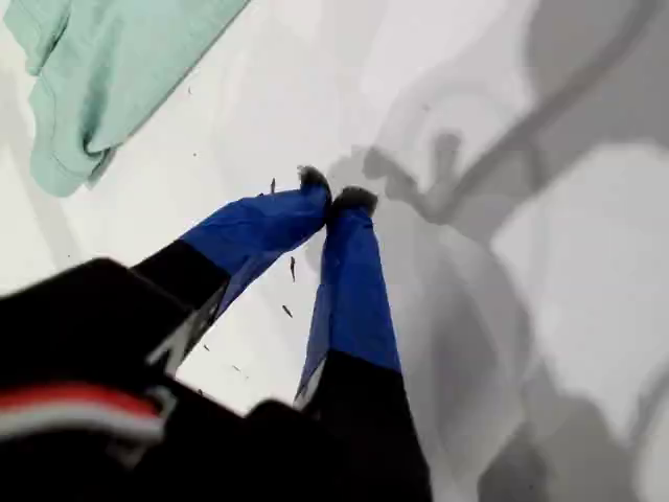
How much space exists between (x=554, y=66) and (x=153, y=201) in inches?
7.81

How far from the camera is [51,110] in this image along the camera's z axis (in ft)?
1.017

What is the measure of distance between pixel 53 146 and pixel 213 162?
13.3 centimetres

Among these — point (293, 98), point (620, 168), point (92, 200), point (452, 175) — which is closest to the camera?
point (620, 168)

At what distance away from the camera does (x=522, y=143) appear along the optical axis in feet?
0.510

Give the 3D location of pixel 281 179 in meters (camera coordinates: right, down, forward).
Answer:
(-0.021, -0.030, 0.213)

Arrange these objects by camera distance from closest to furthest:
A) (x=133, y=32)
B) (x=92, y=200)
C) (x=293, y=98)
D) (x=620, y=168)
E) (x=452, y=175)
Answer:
(x=620, y=168) → (x=452, y=175) → (x=293, y=98) → (x=133, y=32) → (x=92, y=200)

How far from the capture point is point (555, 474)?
0.165 meters

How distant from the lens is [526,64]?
15.1 centimetres

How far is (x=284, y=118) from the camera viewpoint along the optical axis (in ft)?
0.679

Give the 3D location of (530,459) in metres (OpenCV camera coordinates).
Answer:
(0.065, 0.068, 0.169)

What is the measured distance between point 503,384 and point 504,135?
3.18 inches

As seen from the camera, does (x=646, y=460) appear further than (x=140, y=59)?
No

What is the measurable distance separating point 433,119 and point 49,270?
28.5 centimetres

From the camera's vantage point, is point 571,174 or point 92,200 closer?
point 571,174

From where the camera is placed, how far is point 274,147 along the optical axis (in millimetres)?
213

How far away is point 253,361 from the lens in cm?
24.1

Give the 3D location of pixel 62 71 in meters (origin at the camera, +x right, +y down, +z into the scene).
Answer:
(-0.154, -0.103, 0.297)

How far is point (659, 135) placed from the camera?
5.32 inches

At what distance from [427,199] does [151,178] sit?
155 mm

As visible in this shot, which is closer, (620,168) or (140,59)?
(620,168)

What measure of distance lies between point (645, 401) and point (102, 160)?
27.6 centimetres

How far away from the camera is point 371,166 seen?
187 mm
